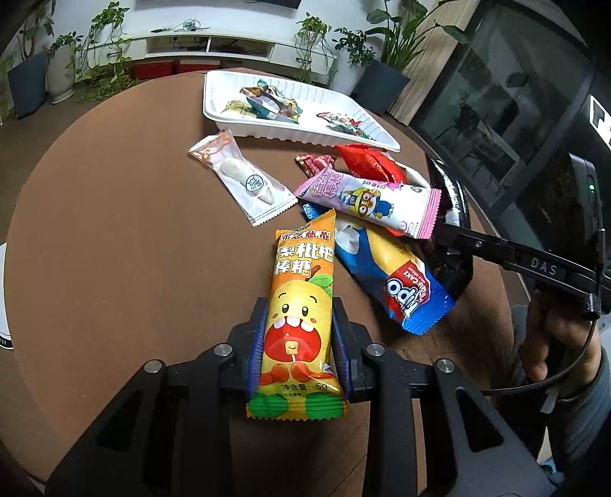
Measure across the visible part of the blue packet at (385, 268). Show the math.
True span: about 4.1 cm
Edges: (363, 289), (407, 248)
Span in the image = sqrt((407 - 363)^2 + (289 - 248)^2) = 60 px
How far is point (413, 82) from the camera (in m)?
1.804
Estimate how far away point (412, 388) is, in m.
0.063
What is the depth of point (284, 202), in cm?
18.6
